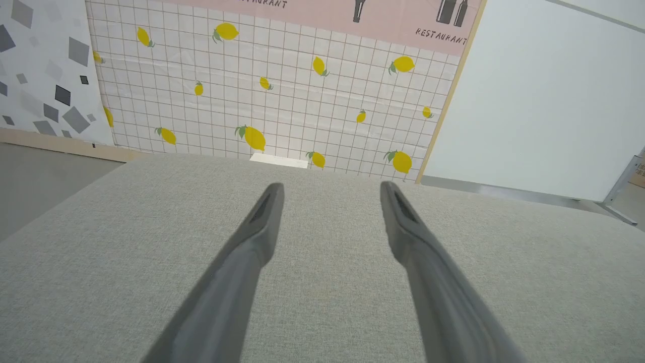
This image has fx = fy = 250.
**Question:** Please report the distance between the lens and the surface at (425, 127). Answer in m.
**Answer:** I'd say 0.92 meters.

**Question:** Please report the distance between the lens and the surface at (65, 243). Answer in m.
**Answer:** I'd say 0.25 meters.

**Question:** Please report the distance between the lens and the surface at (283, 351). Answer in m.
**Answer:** I'd say 0.19 meters.

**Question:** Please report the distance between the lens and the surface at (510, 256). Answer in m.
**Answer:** I'd say 0.32 meters.

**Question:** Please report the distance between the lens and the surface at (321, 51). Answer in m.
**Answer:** I'd say 0.81 meters.

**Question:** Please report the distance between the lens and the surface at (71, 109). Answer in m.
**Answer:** I'd say 0.92 meters.

